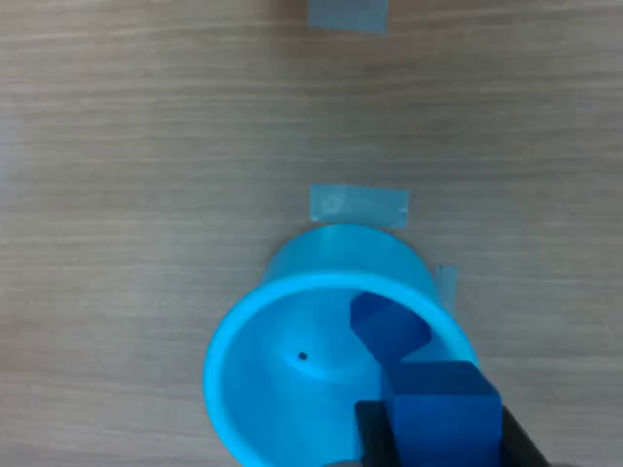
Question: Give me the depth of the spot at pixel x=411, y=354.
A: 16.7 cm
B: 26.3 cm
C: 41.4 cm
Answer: B

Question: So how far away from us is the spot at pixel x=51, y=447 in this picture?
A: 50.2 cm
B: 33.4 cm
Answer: B

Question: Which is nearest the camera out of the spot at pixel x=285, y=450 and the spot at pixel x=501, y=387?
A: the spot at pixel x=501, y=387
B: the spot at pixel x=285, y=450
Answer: B

